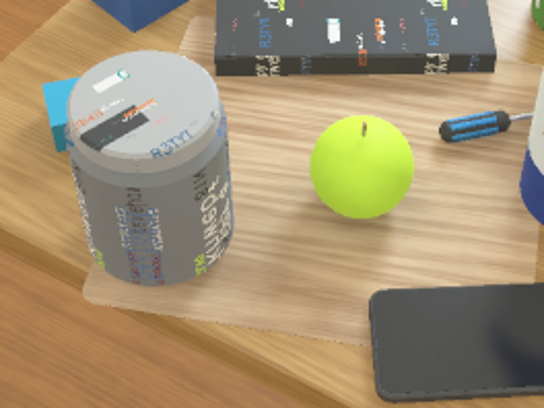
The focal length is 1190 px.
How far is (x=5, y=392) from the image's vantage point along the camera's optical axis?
63.71 inches

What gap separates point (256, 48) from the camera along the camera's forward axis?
2.553 ft

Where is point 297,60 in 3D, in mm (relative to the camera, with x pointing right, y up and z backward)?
(16, 93, -776)

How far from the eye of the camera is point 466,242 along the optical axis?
0.699 metres

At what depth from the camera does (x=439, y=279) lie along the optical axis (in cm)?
68.3

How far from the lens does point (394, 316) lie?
0.659 metres

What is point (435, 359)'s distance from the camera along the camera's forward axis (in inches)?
25.24

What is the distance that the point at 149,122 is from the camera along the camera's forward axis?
61.1cm

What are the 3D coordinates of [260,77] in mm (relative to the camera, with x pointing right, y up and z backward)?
(-8, 83, -786)

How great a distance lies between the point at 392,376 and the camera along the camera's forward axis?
25.03 inches

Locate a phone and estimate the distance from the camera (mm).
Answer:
[499, 341], 647 mm
